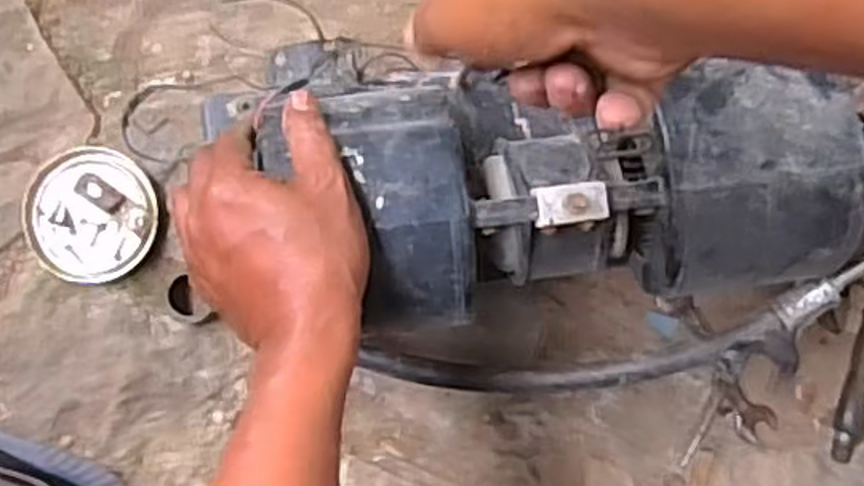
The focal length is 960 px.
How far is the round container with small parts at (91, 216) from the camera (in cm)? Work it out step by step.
Edges: (91, 146), (91, 286)
Actual size ~ 11.3 cm
Apparent size = 286 - 146 = 140 px
Depth = focal length * actual size / apparent size = 960 * 11.3 / 140 = 77.5 cm
